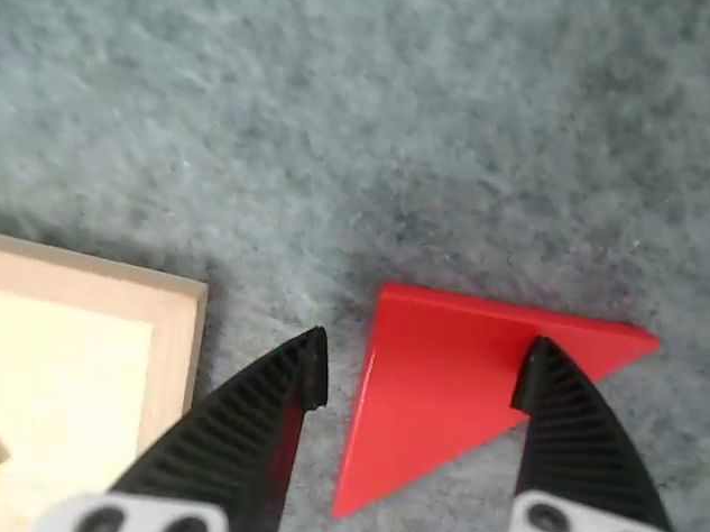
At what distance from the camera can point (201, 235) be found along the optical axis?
0.396ft

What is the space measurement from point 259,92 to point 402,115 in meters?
0.031

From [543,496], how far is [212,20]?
0.345 ft

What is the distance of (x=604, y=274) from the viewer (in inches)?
4.72

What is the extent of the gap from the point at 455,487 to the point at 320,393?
5.8 centimetres

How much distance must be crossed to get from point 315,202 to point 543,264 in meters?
0.055

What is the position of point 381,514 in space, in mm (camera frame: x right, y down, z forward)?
(8, 72, 149)

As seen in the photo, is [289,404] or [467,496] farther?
[467,496]

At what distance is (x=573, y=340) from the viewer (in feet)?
0.396

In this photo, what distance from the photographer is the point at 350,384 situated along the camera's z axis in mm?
134

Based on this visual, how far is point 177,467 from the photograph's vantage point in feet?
0.272

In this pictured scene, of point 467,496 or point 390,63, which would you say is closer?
point 390,63

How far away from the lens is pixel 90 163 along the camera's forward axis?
115 millimetres

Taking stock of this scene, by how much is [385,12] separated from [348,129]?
0.078 ft

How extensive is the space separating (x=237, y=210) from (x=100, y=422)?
0.074m

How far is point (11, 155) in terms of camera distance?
11.5cm

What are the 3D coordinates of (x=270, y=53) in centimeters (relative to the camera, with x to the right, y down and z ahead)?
(-1.7, -4.4, 10.5)

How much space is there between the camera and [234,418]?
3.71 inches

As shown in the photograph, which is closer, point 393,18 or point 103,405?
point 393,18

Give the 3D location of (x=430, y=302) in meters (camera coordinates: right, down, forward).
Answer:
(0.017, 0.008, 0.118)

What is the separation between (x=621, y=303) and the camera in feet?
0.401
